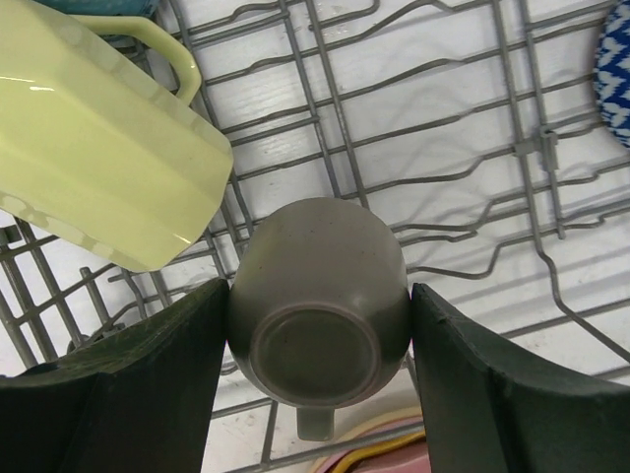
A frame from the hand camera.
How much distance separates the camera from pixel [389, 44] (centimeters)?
~24.5 cm
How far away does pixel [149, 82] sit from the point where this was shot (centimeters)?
~18.5 cm
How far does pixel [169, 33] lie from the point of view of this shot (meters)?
~0.243 m
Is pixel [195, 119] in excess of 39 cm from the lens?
no
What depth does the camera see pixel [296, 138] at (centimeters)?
~25.7 cm
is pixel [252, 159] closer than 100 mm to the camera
no
